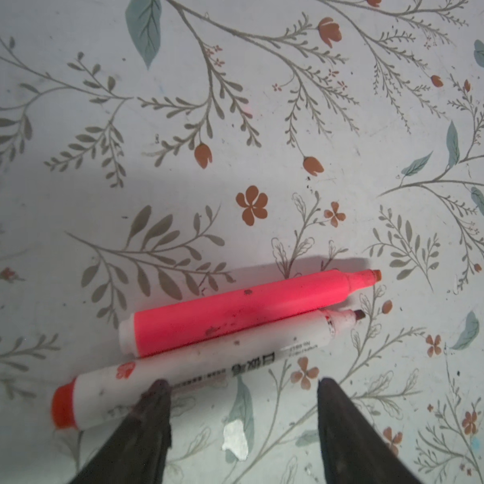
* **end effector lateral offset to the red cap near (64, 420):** Left 6.1 centimeters
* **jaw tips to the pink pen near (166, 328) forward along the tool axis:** 1.6 centimeters
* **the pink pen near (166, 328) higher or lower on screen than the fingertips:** Higher
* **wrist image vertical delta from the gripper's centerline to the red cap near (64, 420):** Down 0.5 centimeters
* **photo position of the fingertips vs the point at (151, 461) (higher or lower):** Higher
